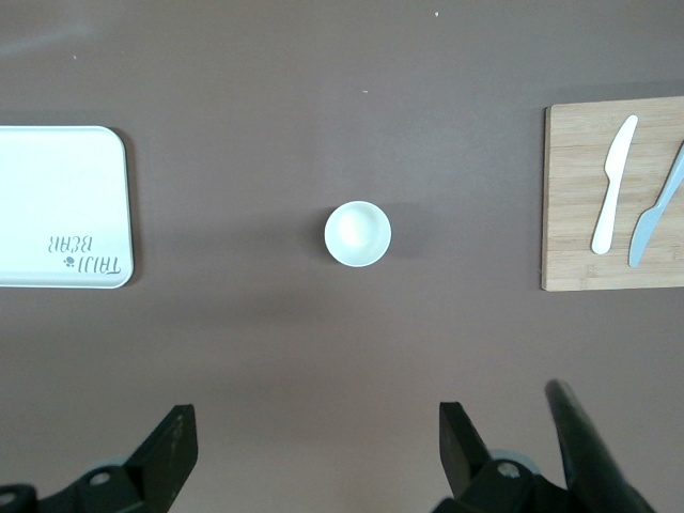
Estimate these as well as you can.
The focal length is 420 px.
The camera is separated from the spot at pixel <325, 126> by 538 millimetres.
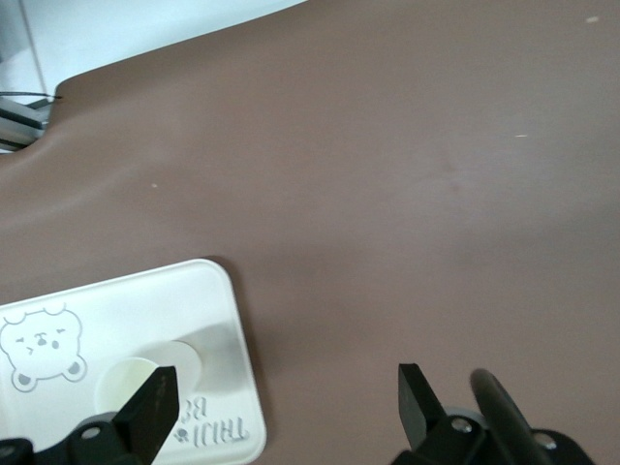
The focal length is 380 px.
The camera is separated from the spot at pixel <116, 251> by 415 millimetres.
